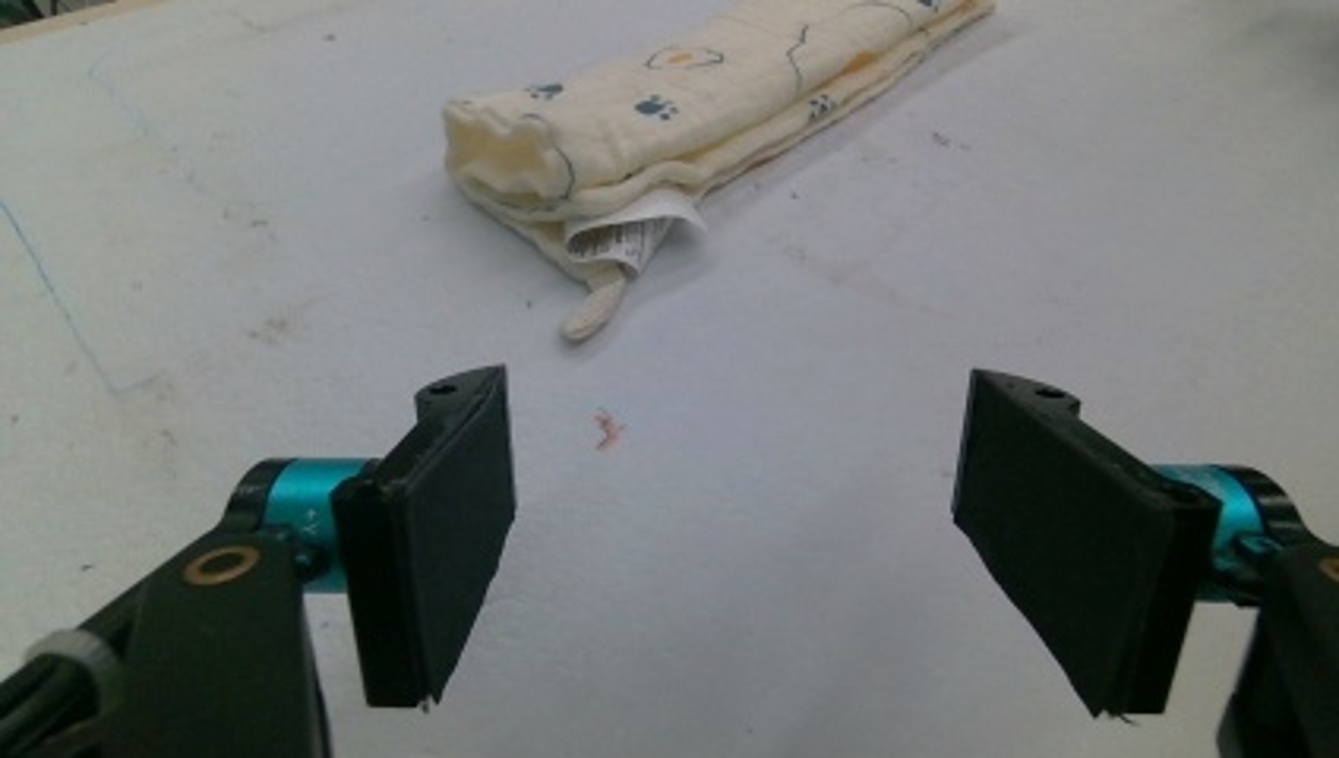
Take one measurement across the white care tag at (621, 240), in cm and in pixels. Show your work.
Physical size ≈ 4.1 cm
Edge pixels: (574, 258), (695, 213)
Size in the image = sqrt((695 - 574)^2 + (258 - 213)^2) = 129 px
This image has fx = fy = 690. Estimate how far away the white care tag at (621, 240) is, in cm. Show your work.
Depth = focal length * physical size / size in the image = 690 * 4.1 / 129 = 21.9 cm
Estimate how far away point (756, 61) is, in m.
0.257
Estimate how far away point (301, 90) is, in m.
0.294
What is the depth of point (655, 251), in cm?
22.7
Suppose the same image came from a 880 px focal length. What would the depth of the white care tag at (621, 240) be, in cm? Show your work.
Depth = focal length * physical size / size in the image = 880 * 4.1 / 129 = 28.0 cm
